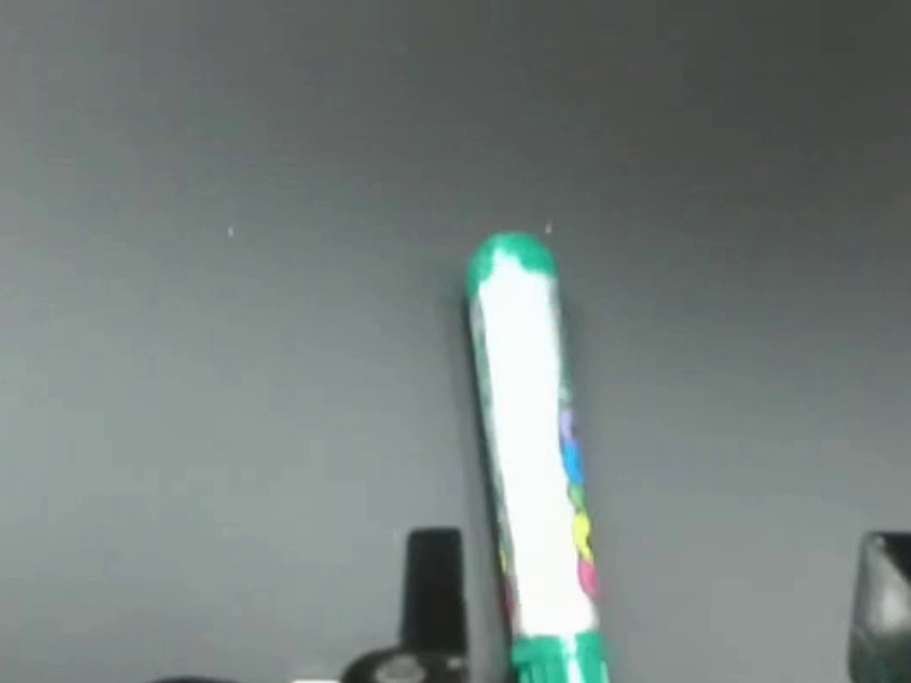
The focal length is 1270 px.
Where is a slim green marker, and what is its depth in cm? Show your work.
Location: (546, 554)
Opposite edges: (498, 525), (587, 514)
Size in pixels = sqrt((587 - 498)^2 + (525 - 514)^2) = 90 px
True size ≈ 1.8 cm
Distance = focal length * true size / size in pixels = 1270 * 1.8 / 90 = 25.4 cm
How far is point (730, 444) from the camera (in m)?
0.269
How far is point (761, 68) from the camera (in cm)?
30.5
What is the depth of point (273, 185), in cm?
28.3
